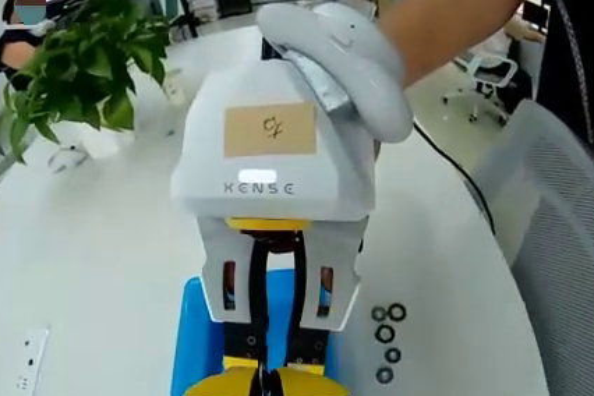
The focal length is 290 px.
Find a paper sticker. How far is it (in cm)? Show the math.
Position in the image: (275, 128)
Edge pixels: (225, 131), (316, 128)
Apparent size = sqrt((316 - 225)^2 + (131 - 128)^2) = 91 px
True size: about 2.5 cm
Distance = focal length * true size / apparent size = 290 * 2.5 / 91 = 8.0 cm
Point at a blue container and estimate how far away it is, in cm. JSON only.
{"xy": [200, 338], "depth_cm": 24.6}
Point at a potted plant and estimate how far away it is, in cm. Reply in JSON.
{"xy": [82, 84], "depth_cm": 37.6}
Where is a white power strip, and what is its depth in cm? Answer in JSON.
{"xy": [29, 352], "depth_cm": 27.5}
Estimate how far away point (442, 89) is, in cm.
202.9
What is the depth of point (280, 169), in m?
0.07
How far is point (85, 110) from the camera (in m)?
0.39
